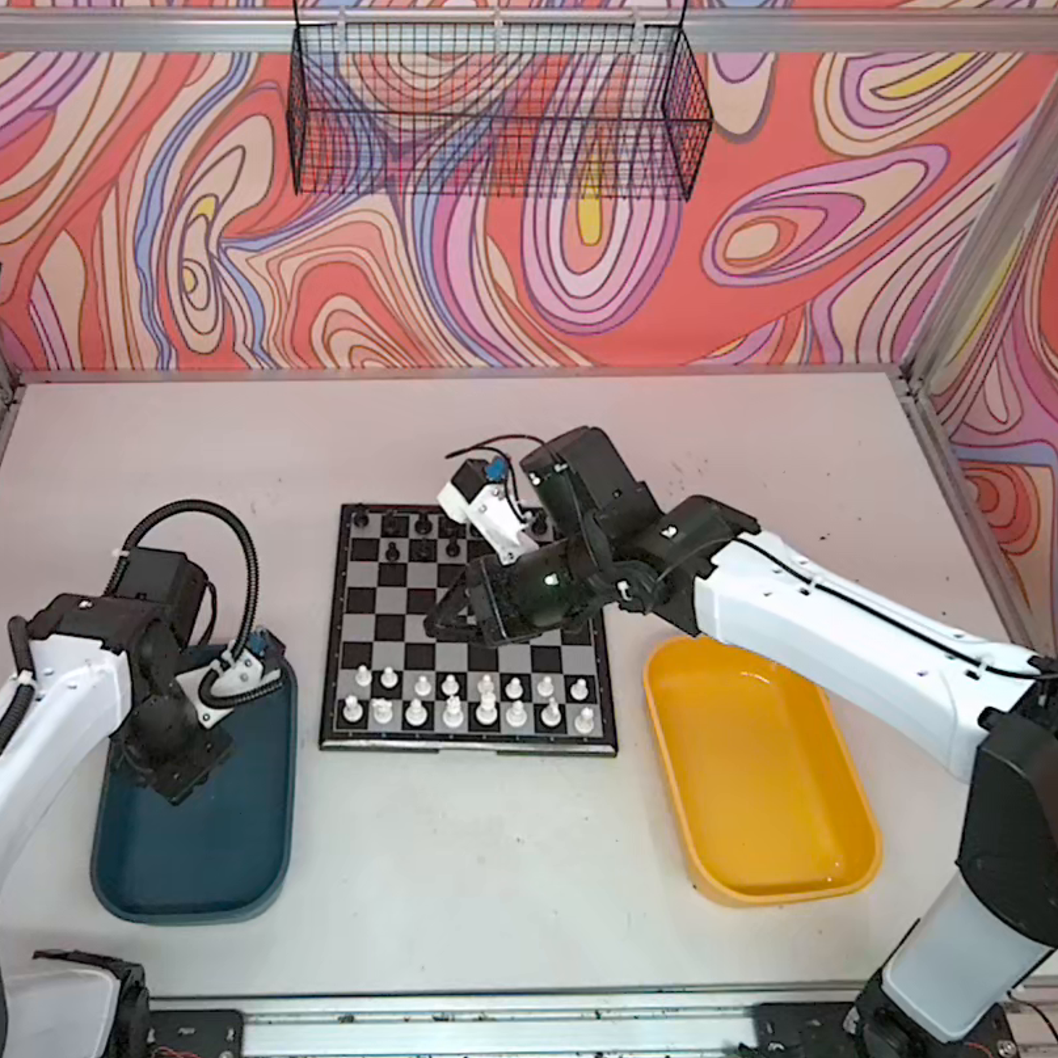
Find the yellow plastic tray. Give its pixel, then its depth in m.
(770, 799), 0.897 m
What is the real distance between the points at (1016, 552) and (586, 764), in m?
0.59
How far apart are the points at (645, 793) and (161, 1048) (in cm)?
46.0
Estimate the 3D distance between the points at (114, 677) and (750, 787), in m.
0.61
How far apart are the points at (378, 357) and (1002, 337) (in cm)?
74.9
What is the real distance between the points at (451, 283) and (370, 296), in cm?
10.2
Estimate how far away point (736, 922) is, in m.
0.82
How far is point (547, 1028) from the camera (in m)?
0.78
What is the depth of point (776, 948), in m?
0.82
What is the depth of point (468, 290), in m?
1.19
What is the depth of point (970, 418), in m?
1.20
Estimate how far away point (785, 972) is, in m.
0.80
